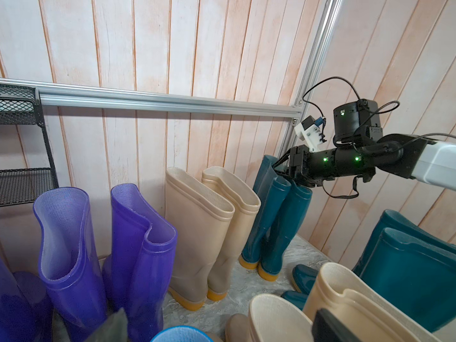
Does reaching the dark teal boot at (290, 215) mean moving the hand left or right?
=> right
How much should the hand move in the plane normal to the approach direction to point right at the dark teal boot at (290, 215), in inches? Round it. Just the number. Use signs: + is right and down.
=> (6, 6)
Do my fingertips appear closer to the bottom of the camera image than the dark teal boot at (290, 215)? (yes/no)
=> yes
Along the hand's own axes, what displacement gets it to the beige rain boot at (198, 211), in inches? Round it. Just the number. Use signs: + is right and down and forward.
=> (-1, 4, 10)
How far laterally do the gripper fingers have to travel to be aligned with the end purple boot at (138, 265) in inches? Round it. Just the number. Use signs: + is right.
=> -4
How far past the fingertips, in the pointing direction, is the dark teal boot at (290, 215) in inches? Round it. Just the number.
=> 13
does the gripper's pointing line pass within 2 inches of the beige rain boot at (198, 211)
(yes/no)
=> no
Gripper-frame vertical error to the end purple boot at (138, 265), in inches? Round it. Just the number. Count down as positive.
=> 4
